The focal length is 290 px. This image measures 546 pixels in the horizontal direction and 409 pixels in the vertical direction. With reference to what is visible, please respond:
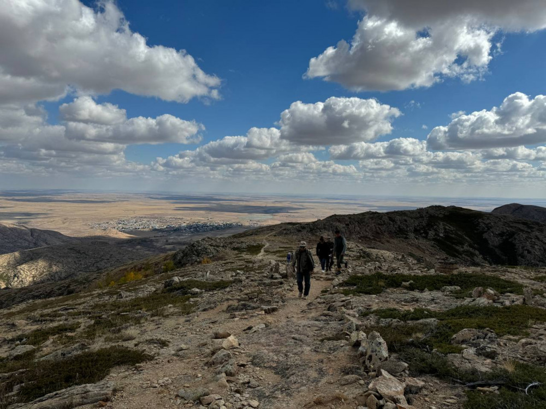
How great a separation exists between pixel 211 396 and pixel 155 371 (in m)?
3.51

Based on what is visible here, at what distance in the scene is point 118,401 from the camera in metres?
8.12

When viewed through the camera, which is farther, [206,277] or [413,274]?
[206,277]

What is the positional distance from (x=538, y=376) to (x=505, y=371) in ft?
2.10

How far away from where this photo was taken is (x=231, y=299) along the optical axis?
2152cm

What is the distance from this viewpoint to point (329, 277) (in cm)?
2633

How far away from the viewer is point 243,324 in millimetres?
15148

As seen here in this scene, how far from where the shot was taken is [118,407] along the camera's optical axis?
306 inches

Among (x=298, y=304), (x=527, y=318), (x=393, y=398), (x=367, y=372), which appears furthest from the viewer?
(x=298, y=304)

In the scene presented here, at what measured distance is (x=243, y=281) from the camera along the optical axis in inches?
1089

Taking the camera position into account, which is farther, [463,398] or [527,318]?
[527,318]

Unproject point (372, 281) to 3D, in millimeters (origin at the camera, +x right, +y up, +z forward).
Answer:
(7786, -6027, 22844)

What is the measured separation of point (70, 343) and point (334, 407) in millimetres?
14364

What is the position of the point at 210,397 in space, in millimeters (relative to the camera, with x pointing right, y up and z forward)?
(-1665, -5140, 7742)

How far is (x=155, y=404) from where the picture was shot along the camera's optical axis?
25.9 feet

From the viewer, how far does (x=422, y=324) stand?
475 inches

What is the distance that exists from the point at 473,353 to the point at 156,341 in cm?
1257

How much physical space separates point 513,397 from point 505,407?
46cm

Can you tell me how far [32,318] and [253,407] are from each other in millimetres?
25672

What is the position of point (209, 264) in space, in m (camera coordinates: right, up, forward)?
(-9.11, -8.64, 42.00)

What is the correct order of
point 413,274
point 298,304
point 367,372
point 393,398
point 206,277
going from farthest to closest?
point 206,277, point 413,274, point 298,304, point 367,372, point 393,398

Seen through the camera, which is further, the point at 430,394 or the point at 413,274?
the point at 413,274

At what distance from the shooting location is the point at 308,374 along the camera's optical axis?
8844 mm
